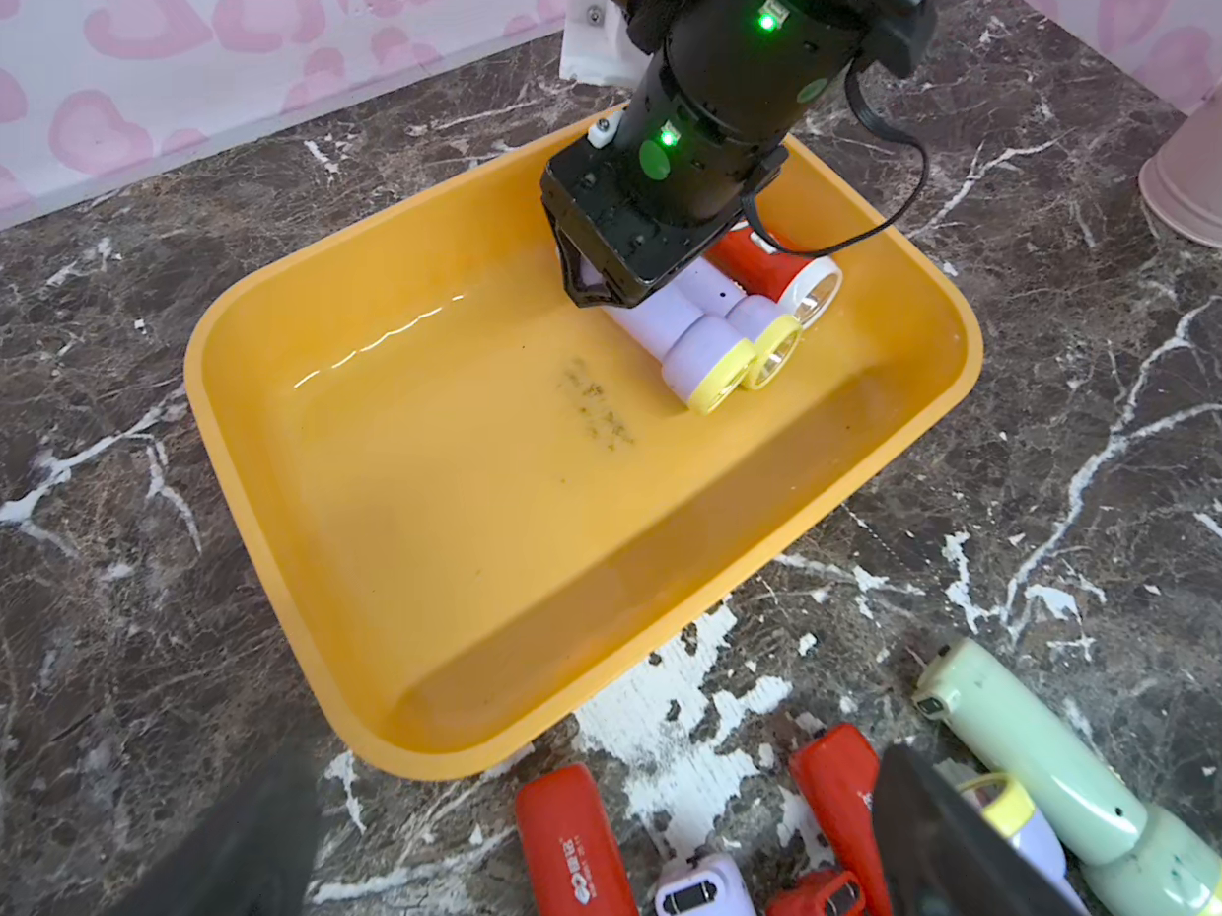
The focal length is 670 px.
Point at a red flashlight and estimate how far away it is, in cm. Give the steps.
Location: (577, 874)
Opposite edges: (537, 902), (626, 876)
Size in pixels = sqrt((626 - 537)^2 + (902 - 876)^2) = 93 px
True size ≈ 3.4 cm
Distance from the camera = focal length * true size / size in pixels = 670 * 3.4 / 93 = 24.5 cm
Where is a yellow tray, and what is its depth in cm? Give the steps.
Location: (491, 512)
Opposite edges: (422, 192), (713, 604)
Size in pixels = sqrt((713 - 422)^2 + (604 - 192)^2) = 504 px
True size ≈ 24.9 cm
Distance from the camera = focal length * true size / size in pixels = 670 * 24.9 / 504 = 33.1 cm
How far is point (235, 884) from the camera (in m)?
0.073
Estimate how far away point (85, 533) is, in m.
0.342
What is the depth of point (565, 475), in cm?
36.3
